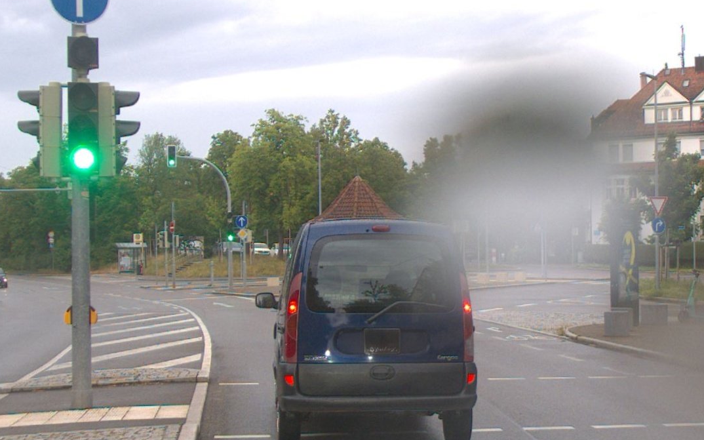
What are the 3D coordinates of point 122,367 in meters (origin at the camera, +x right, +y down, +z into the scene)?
(-3.47, 2.14, 16.25)

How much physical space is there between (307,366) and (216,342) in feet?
40.5

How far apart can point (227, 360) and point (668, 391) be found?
7.13 metres

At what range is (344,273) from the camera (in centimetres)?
820

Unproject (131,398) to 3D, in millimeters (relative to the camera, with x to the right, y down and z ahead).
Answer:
(-2421, 1873, 11762)

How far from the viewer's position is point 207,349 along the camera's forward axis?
736 inches

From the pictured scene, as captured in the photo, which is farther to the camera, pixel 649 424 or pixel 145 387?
pixel 145 387

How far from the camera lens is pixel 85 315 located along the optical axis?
3563 centimetres

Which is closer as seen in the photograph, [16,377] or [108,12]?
[108,12]

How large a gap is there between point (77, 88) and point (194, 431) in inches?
146

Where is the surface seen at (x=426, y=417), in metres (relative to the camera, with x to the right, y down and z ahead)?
(0.58, 1.47, 8.23)

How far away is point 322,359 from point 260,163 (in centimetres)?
7279

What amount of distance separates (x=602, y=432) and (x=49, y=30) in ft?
21.9

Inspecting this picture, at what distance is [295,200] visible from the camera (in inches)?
3093

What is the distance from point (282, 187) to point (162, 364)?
6416cm

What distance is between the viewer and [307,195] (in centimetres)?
7833

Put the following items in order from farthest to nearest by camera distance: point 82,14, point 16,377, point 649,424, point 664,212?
point 664,212
point 16,377
point 82,14
point 649,424

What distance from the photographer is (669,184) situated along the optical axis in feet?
146

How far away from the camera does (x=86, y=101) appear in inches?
429

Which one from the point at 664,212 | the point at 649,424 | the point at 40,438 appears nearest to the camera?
the point at 40,438

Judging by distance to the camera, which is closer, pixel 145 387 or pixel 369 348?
pixel 369 348

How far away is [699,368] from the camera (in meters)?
14.7

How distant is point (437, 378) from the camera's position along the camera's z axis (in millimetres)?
7917
